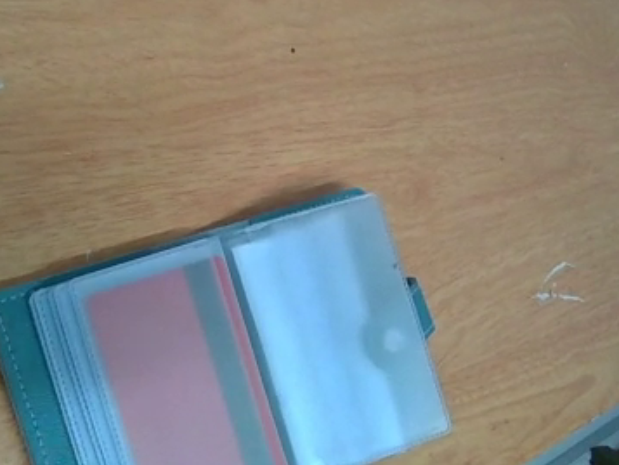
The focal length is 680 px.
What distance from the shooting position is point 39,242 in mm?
208

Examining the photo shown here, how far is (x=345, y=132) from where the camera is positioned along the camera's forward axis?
0.991ft

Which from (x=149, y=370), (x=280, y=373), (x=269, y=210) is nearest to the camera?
(x=149, y=370)

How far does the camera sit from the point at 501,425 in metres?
0.33

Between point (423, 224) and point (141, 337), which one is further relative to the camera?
point (423, 224)

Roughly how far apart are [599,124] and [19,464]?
1.286 feet

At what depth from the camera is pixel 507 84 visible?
0.39 metres

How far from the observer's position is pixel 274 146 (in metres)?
0.28

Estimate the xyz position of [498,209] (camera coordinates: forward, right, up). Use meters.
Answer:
(0.362, 0.098, 0.012)

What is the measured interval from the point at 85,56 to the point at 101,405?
11.8 cm

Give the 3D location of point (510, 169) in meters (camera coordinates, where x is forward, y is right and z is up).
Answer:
(0.375, 0.108, 0.034)

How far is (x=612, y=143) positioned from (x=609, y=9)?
4.00 inches

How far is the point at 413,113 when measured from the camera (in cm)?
33.3

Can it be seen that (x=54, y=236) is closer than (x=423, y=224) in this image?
Yes

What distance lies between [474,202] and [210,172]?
6.07 inches

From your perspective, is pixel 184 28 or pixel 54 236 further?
pixel 184 28

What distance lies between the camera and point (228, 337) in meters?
0.23

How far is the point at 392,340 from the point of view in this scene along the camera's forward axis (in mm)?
256

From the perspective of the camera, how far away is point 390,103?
1.063 ft

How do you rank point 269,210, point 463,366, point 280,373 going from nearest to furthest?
point 280,373, point 269,210, point 463,366

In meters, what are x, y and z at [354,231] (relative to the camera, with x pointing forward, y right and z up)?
(0.262, 0.017, 0.000)

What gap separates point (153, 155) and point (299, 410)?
0.345ft

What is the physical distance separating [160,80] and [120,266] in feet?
0.25
